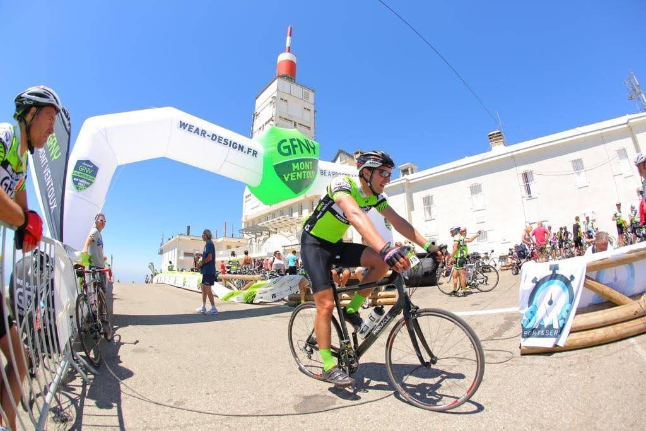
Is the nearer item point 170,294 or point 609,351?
point 609,351

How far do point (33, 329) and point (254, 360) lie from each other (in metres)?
1.99

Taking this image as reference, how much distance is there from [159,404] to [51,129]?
2142mm

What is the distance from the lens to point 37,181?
4.58m

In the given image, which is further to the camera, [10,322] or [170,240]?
[170,240]

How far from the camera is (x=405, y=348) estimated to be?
2.46 metres

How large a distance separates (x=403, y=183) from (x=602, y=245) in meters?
22.6

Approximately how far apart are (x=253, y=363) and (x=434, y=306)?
4.43 m

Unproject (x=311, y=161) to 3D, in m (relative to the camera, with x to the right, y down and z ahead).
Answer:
(-0.31, -1.53, 8.91)

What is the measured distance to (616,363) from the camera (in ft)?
8.17

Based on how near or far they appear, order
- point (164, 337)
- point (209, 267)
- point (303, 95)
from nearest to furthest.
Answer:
point (164, 337) < point (209, 267) < point (303, 95)

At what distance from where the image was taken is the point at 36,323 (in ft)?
7.89

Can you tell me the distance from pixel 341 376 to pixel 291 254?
39.7ft

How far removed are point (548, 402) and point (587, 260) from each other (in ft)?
5.58

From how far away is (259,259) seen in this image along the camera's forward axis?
117 ft

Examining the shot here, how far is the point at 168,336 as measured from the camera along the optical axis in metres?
4.77

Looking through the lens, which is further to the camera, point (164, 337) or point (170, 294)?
point (170, 294)

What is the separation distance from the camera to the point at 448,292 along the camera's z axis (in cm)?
867

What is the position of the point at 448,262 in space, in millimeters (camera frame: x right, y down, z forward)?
(5613, 2082, 14086)

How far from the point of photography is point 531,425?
1897 millimetres

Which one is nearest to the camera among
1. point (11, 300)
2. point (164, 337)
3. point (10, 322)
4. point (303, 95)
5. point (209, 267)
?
point (10, 322)

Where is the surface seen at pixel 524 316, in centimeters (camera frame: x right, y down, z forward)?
(202, 101, 317)

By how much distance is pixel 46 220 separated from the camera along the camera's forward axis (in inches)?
185
